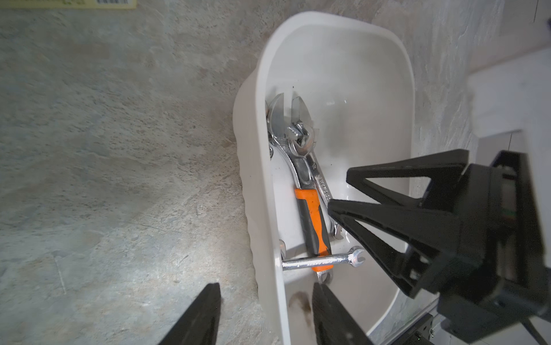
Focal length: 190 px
Question: Up or down, and how much, to bring the fingers in line with the white rounded plastic storage box located at (333, 60) in the wrist camera picture (cm)?
Answer: up: 9.6 centimetres

Question: Need the left-right offset of the white rounded plastic storage box located at (333, 60) wrt the fingertips. (Unit: cm)
Answer: right: 5.3 centimetres

Question: L/R offset to the wrench located at (351, 258) from the tips (cm)?
Answer: right: 9.0 centimetres

Question: how much further does the gripper need to advance to be level with the wrench located at (351, 258)
(Unit: cm)
Answer: 9.1 centimetres

Question: Advance the TCP 6.2 centimetres along its approach direction: would it remain short of the white rounded plastic storage box located at (333, 60)? Reply YES or NO.
Answer: YES

